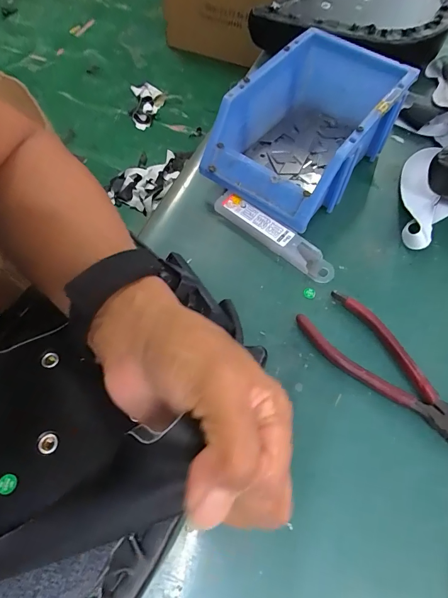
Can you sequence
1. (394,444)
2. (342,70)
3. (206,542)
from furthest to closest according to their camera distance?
(342,70) > (394,444) > (206,542)

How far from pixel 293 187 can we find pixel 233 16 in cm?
149.7

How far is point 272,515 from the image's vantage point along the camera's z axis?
0.154 m

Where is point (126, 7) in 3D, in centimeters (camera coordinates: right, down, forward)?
(-49.0, -146.0, 182.8)

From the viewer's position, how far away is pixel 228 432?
130 mm

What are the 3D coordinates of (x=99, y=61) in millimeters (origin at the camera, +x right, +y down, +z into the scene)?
(-552, -1051, 1616)

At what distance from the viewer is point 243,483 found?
126mm

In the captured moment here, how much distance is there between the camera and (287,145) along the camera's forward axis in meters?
0.389

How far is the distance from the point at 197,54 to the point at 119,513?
1.940 meters

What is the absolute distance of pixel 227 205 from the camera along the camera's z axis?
1.131ft

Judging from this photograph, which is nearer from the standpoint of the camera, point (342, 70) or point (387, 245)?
point (387, 245)

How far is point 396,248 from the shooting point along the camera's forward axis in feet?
1.112

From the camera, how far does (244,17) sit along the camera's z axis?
140.0 cm

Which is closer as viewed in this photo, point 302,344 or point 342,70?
point 302,344

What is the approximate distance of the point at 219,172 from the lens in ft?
1.118

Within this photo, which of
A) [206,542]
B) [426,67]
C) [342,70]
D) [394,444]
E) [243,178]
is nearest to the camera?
[206,542]

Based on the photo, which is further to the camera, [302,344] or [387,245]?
[387,245]

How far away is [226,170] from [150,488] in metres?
0.273

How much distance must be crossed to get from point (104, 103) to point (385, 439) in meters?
1.746

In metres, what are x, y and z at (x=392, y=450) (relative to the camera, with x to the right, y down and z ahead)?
(0.118, 0.106, 0.256)

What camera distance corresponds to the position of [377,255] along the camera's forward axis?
332mm

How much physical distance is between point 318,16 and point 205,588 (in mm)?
563

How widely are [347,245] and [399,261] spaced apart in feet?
0.164
